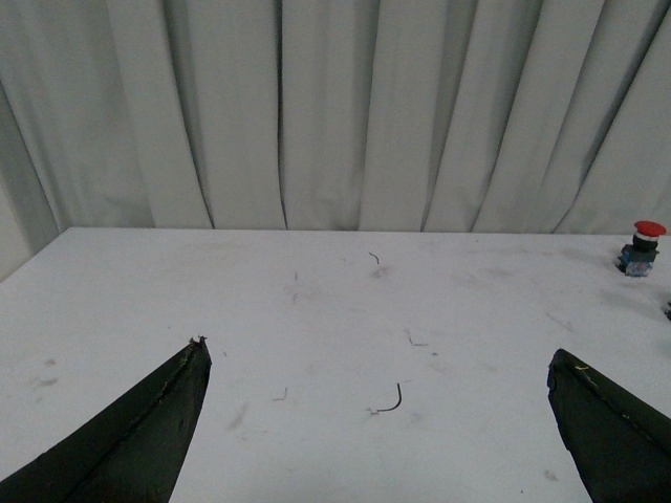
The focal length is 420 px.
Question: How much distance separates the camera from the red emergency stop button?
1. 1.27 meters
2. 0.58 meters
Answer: 2. 0.58 meters

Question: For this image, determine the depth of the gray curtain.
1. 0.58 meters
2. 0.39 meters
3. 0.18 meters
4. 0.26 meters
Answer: 1. 0.58 meters

